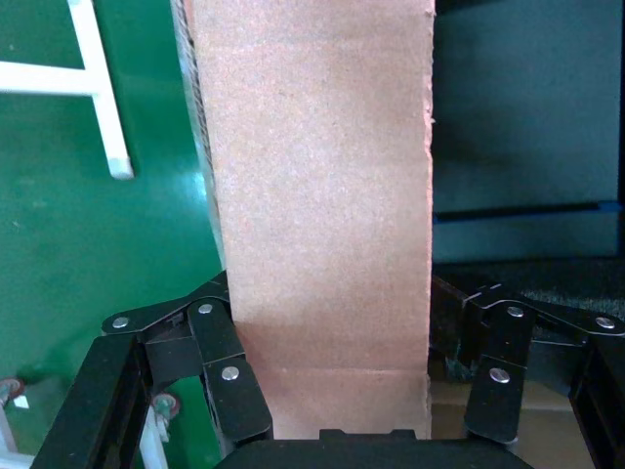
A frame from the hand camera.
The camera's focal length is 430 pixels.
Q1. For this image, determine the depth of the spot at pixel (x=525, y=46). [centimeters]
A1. 35.4cm

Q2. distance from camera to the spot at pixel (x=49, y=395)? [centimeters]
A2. 169.1cm

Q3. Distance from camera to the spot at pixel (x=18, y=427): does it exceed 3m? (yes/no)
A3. no

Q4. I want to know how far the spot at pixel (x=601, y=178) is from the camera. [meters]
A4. 0.366m

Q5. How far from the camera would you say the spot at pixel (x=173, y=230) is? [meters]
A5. 1.255m

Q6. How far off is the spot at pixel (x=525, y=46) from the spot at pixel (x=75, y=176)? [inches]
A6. 51.1in

